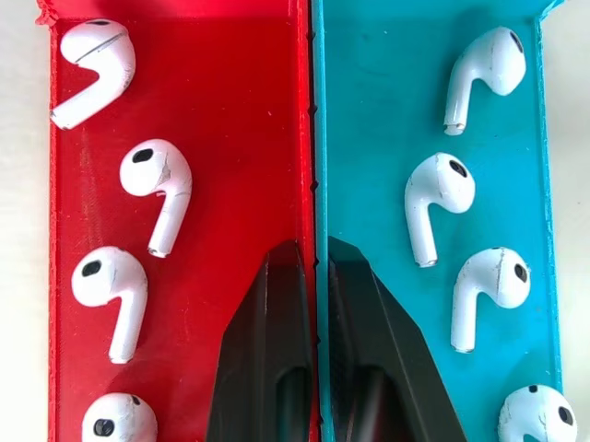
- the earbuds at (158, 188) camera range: 11.0 cm
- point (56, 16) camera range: 11.9 cm
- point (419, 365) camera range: 6.1 cm
